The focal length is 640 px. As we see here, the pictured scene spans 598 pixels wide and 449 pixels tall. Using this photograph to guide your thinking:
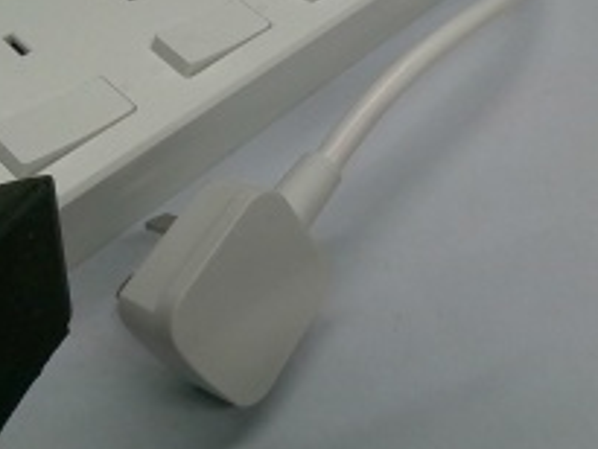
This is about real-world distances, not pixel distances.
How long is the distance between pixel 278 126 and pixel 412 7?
0.064 m

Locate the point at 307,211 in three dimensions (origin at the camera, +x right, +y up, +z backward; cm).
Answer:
(0.2, 0.3, -13.3)

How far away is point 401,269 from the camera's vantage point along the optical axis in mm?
158

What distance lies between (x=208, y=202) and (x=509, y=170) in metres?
0.098

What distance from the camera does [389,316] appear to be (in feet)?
0.496

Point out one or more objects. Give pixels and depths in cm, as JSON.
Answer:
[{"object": "power strip", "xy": [74, 33], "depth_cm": 15.4}, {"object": "plug", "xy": [228, 287], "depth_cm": 11.9}]

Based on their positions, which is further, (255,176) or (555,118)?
(555,118)

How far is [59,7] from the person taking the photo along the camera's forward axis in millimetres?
158

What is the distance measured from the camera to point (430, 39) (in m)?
0.158

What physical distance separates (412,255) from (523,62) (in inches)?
3.46

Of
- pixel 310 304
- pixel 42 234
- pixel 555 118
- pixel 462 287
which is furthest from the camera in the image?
pixel 555 118

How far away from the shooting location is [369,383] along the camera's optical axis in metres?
0.142

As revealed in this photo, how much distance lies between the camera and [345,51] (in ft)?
0.602

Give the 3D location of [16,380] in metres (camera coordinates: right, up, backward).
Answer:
(-0.034, -0.019, -0.080)

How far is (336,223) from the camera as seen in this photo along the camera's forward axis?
163mm

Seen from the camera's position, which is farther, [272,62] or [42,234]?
[272,62]

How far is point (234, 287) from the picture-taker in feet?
0.393

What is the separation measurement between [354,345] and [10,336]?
84 mm
